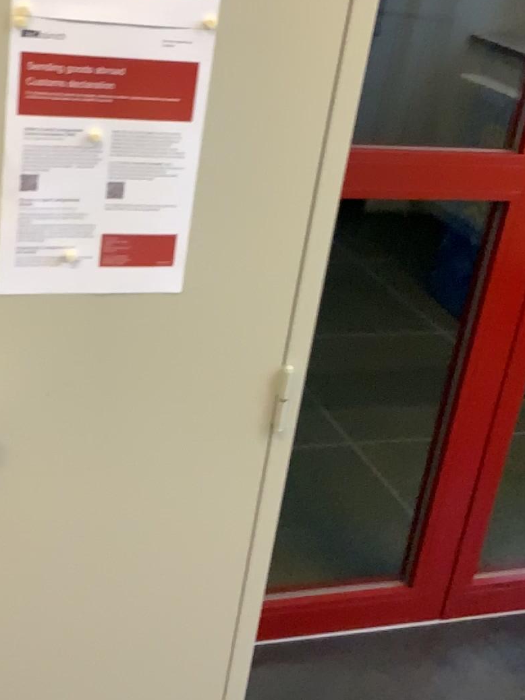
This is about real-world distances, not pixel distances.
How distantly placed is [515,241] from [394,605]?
852mm

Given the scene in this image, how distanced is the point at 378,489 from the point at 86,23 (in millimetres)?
2140

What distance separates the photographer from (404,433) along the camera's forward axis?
10.7ft

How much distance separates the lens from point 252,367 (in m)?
1.30

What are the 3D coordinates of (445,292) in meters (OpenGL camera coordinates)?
(0.73, 0.23, -4.39)

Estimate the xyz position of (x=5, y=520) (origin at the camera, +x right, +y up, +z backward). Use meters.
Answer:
(-0.30, -0.20, -1.28)

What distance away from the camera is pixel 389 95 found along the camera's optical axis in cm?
463

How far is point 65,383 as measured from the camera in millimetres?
1223

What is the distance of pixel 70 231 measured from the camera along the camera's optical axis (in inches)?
44.9

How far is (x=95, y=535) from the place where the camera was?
134 cm

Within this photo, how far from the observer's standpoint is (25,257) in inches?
44.6

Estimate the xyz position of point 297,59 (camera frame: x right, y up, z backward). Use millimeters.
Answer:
(39, 308, -1138)

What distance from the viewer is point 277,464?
1376 millimetres

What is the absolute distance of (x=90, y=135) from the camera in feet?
3.59
